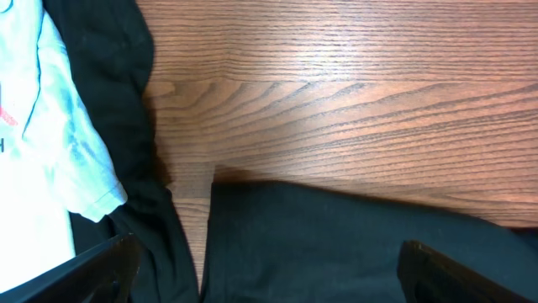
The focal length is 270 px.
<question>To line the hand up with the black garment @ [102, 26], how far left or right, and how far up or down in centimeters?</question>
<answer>14.5 to the left, 6.7 up</answer>
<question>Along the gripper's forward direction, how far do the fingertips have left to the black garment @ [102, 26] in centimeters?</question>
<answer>18.7</answer>
